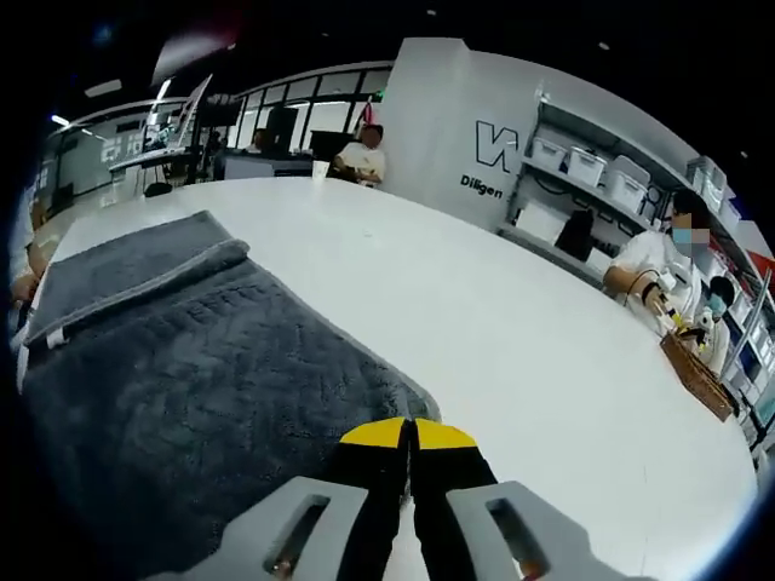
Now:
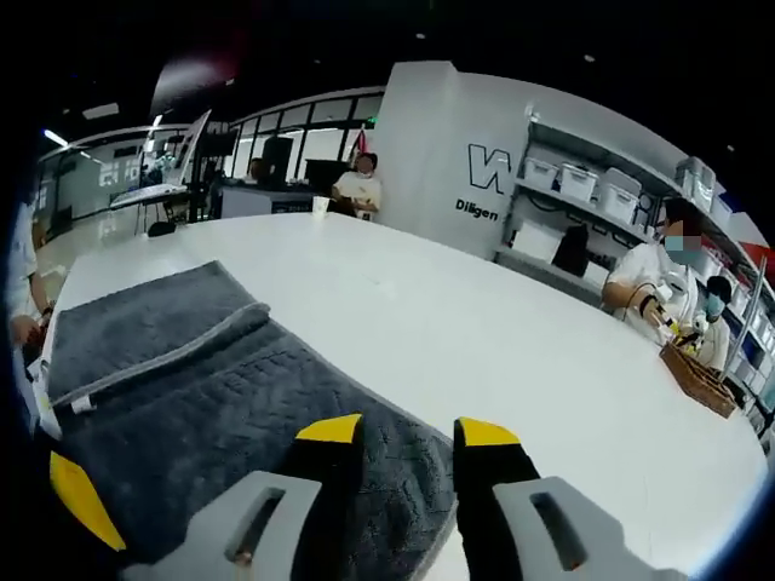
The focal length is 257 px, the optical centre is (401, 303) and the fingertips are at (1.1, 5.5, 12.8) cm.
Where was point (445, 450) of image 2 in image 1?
[414, 402]
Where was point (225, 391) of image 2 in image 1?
[186, 319]
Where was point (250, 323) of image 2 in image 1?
[226, 259]
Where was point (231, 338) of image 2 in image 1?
[204, 273]
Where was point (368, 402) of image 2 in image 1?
[333, 339]
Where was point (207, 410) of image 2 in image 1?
[164, 337]
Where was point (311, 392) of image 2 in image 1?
[275, 326]
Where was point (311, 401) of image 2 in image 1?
[273, 334]
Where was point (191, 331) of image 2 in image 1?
[168, 267]
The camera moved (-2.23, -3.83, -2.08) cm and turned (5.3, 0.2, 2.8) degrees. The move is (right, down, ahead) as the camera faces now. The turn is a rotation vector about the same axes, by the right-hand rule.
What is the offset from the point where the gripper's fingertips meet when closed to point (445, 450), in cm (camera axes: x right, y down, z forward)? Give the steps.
Match in image 1: (414, 402)
Lens distortion: too large to triangulate
Depth ≈ 17.4 cm
Right of the camera ≈ 3.4 cm
Down from the camera ≈ 11.5 cm
From the fingertips = (right, down, depth) - fingertips = (3.4, 11.5, 17.4) - (1.1, 5.5, 12.8) = (2.3, 6.0, 4.6) cm
Between the fingers? no
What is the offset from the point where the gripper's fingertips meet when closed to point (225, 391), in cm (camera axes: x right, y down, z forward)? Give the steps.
Match in image 1: (186, 319)
Lens distortion: too large to triangulate
Depth ≈ 16.6 cm
Right of the camera ≈ -14.5 cm
Down from the camera ≈ 7.3 cm
From the fingertips = (right, down, depth) - fingertips = (-14.5, 7.3, 16.6) - (1.1, 5.5, 12.8) = (-15.6, 1.8, 3.8) cm
Between the fingers? no
